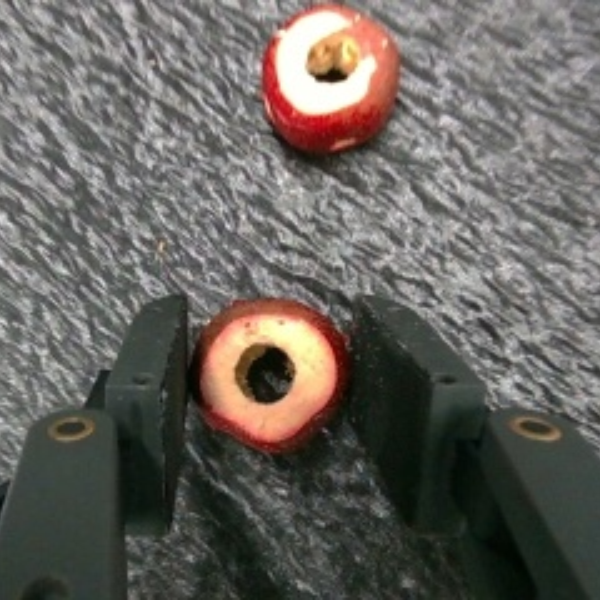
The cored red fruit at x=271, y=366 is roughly 24 millimeters across.
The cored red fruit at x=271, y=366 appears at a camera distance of 97 millimeters.
